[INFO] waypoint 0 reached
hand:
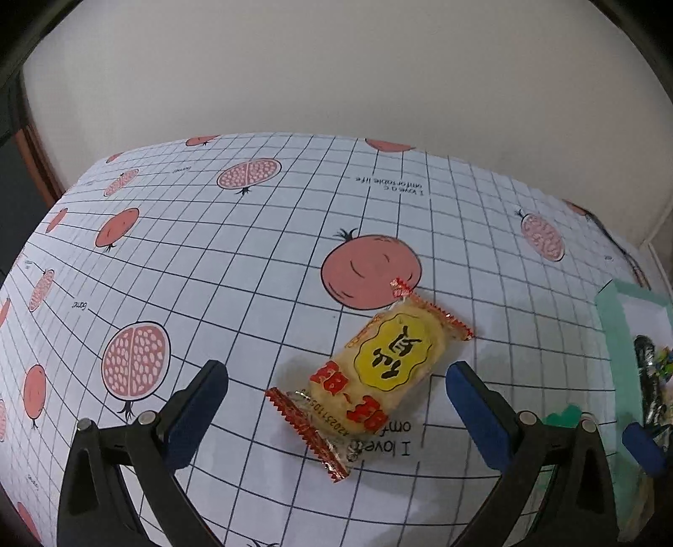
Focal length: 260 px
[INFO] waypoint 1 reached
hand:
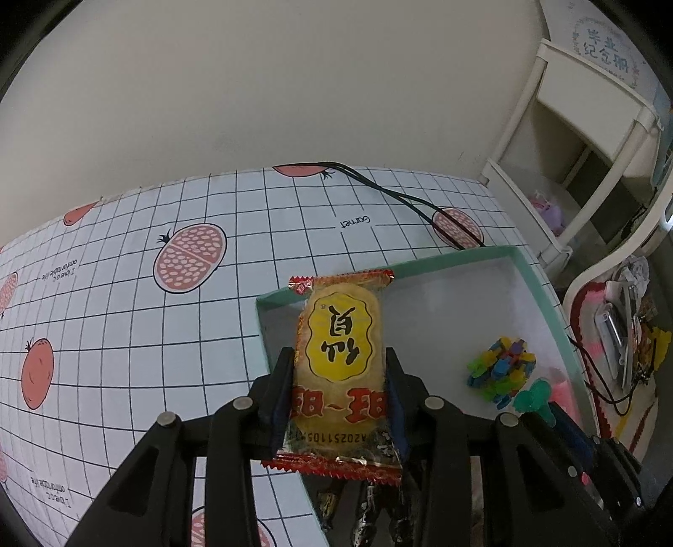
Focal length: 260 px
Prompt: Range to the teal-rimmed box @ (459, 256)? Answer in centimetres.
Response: 18.0 cm

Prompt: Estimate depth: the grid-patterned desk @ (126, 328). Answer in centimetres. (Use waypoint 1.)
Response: 14.1 cm

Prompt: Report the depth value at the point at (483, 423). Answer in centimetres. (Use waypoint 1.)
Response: 6.6 cm

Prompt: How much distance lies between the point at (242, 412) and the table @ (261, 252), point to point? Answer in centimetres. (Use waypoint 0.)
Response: 11.2 cm

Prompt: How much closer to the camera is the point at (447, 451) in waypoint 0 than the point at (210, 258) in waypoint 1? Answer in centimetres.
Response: 7.4 cm

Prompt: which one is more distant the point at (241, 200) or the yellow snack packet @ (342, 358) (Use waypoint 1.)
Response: the point at (241, 200)

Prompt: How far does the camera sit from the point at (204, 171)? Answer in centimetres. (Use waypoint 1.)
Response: 29.6 cm

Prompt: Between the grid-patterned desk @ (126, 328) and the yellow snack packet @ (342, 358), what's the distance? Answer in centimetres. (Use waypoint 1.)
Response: 16.1 cm

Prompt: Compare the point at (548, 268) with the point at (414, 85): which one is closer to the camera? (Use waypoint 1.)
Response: the point at (414, 85)

